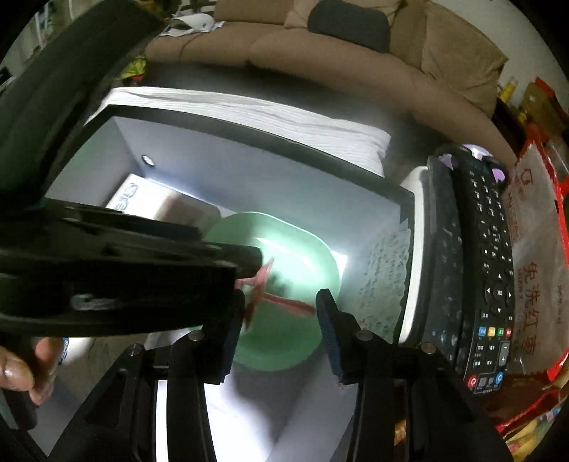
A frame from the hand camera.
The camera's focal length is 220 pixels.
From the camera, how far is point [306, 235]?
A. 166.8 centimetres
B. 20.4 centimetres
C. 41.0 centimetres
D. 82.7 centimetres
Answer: B
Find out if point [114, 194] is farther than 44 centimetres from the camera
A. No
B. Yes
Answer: A
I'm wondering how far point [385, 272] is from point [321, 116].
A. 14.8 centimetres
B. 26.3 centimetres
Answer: B
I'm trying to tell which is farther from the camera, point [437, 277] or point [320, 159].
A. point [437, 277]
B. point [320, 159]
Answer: B
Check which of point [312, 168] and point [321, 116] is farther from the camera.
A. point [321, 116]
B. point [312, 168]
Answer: A
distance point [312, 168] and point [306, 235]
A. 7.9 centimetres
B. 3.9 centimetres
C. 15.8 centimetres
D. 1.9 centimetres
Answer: A
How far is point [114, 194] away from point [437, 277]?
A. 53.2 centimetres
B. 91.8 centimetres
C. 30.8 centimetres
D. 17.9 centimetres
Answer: C
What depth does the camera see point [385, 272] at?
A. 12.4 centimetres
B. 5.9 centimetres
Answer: A
